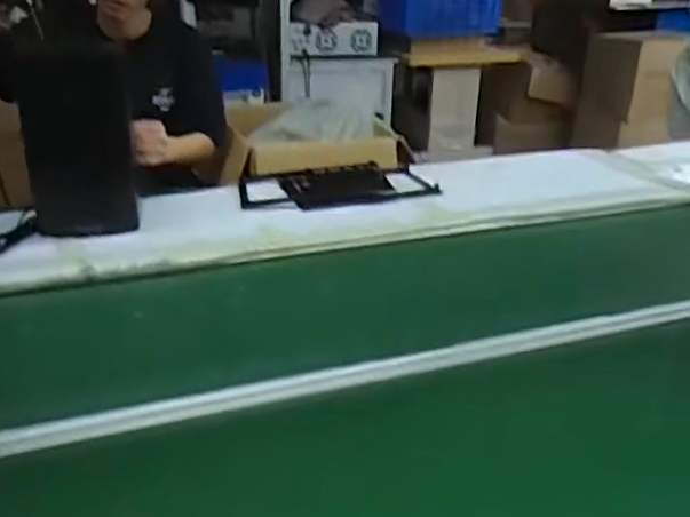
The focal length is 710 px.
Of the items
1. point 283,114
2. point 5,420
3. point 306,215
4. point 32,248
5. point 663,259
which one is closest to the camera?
point 5,420

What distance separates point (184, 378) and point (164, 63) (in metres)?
1.12

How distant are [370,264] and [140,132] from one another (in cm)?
57.4

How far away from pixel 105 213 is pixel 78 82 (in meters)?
0.25

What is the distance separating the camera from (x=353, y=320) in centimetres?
124.1

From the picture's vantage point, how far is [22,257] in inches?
51.49

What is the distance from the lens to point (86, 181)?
1.34 metres

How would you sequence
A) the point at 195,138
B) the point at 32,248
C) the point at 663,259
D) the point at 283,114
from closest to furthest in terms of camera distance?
the point at 32,248
the point at 195,138
the point at 663,259
the point at 283,114

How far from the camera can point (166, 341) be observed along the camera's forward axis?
1.12m

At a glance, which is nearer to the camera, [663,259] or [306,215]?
[306,215]

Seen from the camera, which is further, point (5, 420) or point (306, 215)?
point (306, 215)

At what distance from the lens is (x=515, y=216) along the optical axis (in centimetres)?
153.5

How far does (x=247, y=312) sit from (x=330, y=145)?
96.5 centimetres

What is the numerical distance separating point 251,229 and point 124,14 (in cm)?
59.3

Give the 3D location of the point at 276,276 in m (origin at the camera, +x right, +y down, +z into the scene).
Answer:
(-0.126, 0.033, 1.308)

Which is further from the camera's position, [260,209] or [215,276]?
[260,209]

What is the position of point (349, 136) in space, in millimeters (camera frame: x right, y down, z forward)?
(13, -357, 2087)

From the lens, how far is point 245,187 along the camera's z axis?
64.24 inches

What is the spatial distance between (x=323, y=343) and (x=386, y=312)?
0.15 meters

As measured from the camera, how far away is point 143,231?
1.41 meters

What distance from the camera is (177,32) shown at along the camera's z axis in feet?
6.27

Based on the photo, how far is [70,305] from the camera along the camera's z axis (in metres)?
1.17

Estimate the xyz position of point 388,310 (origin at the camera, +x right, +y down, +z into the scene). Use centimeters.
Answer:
(7.8, 9.4, 128.2)
